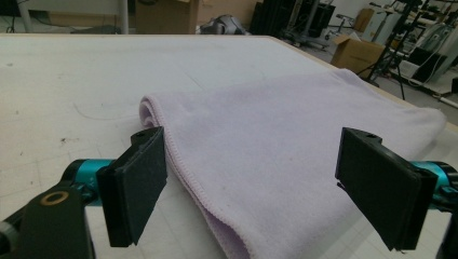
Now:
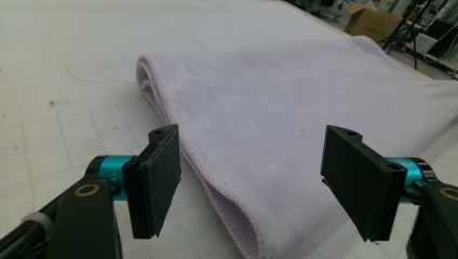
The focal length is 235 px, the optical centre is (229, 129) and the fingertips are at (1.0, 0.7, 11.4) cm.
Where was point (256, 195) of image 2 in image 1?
[249, 220]
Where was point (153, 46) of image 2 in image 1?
[155, 85]
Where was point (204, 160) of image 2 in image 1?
[202, 189]
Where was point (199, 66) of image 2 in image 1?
[196, 103]
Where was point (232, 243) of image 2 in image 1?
out of view
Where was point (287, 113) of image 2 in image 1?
[277, 144]
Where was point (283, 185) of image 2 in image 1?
[274, 209]
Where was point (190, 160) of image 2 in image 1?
[190, 189]
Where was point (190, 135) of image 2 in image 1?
[189, 167]
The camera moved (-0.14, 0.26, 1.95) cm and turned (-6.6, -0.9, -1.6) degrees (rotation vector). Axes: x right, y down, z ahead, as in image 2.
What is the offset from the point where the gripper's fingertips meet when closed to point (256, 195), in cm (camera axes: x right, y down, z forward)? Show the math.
Same point in image 1: (249, 220)
Lens distortion: small
With the camera's turn undone = (249, 220) rotated by (6.6, 0.9, 1.6) degrees = (250, 191)
Parallax in x = 250 - 256 = -6 px, too small to triangulate
Depth by eye ≈ 12.5 cm
Right of the camera = (x - centre x) * depth / focal length = (256 - 229) * 12.5 / 235 = 1.4 cm
Down from the camera = (y - centre y) * depth / focal length = (195 - 129) * 12.5 / 235 = 3.5 cm
From the fingertips = (right, down, depth) - fingertips = (1.4, 3.5, 12.5) - (1.0, 0.7, 11.4) = (0.4, 2.8, 1.1) cm
Between the fingers? no
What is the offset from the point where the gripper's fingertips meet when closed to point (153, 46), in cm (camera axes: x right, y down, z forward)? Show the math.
Same point in image 1: (155, 85)
Lens distortion: small
With the camera's turn undone = (155, 85) rotated by (6.6, 0.9, 1.6) degrees = (159, 54)
Parallax in y = 54 - 46 = 8 px, too small to triangulate
Depth by eye ≈ 26.5 cm
Right of the camera = (x - centre x) * depth / focal length = (153 - 229) * 26.5 / 235 = -8.6 cm
Down from the camera = (y - centre y) * depth / focal length = (46 - 129) * 26.5 / 235 = -9.4 cm
From the fingertips = (right, down, depth) - fingertips = (-8.6, -9.4, 26.5) - (1.0, 0.7, 11.4) = (-9.6, -10.1, 15.1) cm
Between the fingers? no
